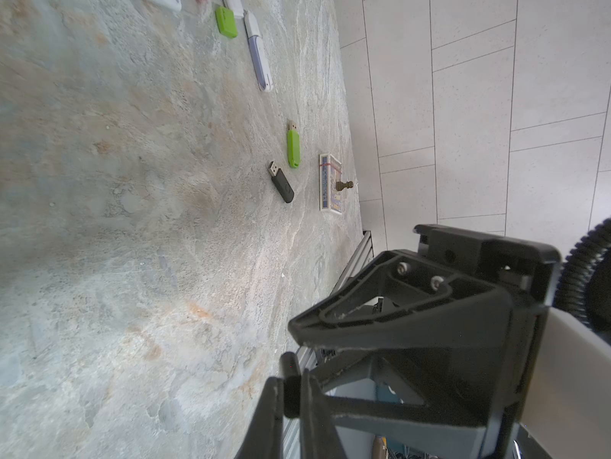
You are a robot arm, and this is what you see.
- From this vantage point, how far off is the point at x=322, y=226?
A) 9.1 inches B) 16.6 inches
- B)
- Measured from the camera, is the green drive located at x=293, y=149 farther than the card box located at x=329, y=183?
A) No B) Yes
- A)
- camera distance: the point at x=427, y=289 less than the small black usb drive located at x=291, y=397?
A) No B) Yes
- A)
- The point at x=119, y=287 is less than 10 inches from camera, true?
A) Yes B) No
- A)
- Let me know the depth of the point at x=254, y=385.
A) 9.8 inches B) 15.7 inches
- A)
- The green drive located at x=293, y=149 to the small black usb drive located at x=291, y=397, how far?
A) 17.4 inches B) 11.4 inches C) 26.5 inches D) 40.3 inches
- B)
